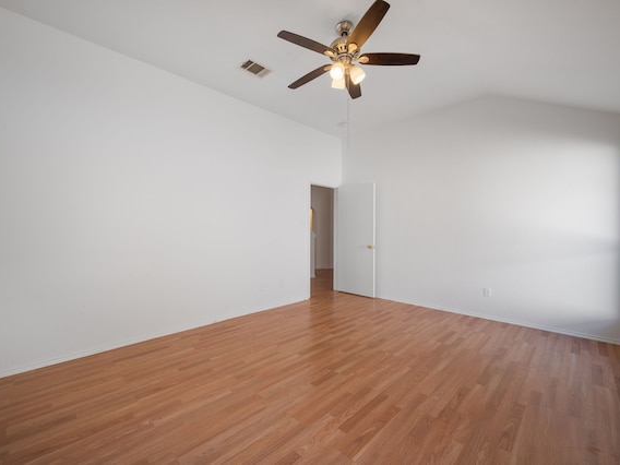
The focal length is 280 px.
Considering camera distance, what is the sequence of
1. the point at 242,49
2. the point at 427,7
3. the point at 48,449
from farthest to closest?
the point at 242,49, the point at 427,7, the point at 48,449

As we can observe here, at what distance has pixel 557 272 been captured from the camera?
3.74m

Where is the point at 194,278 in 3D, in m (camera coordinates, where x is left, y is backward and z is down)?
(1.55, -3.72, 0.63)

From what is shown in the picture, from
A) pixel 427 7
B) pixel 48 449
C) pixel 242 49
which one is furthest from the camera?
pixel 242 49

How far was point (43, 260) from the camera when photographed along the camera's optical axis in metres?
2.61

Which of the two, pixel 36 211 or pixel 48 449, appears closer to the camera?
pixel 48 449

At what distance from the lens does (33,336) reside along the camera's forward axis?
101 inches

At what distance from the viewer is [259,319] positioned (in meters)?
4.11

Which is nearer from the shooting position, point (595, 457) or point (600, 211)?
point (595, 457)

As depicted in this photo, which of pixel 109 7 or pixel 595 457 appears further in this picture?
pixel 109 7

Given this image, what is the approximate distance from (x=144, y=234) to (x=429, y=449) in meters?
3.37

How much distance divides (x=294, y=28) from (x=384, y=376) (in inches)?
133

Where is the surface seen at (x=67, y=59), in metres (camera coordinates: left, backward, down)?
(2.43, -2.74, -1.73)

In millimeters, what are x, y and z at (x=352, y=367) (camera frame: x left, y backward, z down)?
(-399, -2684, 1291)

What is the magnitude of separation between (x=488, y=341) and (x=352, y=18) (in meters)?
3.78

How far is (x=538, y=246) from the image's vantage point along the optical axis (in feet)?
12.7

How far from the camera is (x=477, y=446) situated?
1731mm

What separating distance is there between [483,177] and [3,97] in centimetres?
569

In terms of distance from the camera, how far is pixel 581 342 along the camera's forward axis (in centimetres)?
344

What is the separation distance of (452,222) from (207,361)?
408cm

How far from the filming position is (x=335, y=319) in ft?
13.5

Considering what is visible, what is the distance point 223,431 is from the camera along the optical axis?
5.94 ft

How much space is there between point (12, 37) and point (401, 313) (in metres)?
5.50
